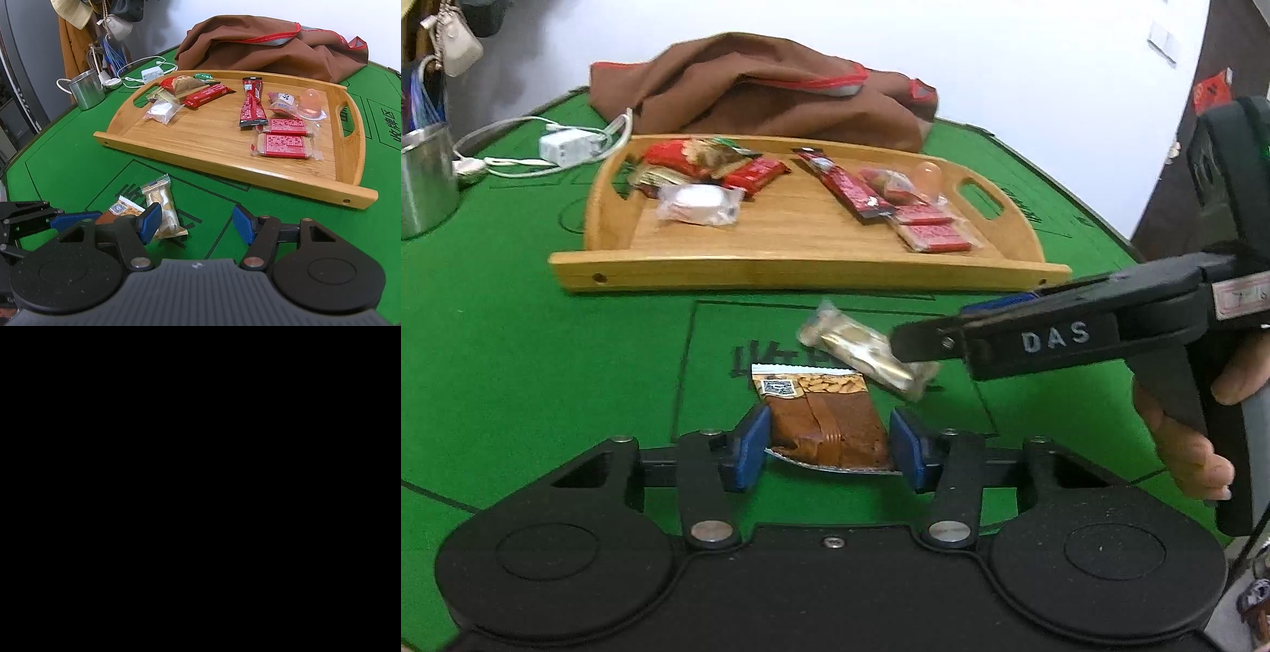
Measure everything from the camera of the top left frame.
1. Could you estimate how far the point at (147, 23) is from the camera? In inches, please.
35.2 inches
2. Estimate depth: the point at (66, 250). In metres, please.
0.053 metres
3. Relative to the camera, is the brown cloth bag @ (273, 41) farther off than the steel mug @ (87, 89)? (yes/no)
no
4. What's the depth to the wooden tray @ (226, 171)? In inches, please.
7.5 inches
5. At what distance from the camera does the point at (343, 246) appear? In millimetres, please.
55 millimetres
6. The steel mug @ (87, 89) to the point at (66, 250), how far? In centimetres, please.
48.8 centimetres
